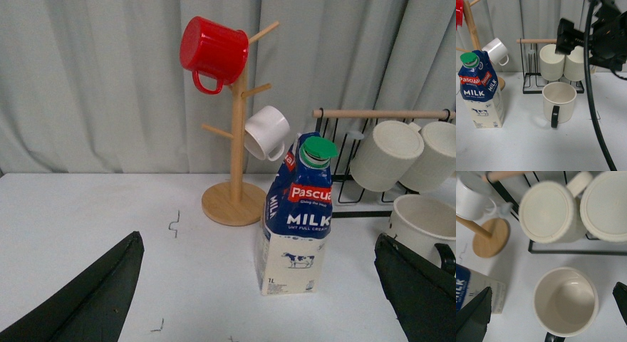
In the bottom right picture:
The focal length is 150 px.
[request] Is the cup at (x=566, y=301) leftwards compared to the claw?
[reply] No
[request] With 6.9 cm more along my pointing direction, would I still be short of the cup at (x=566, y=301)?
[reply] Yes
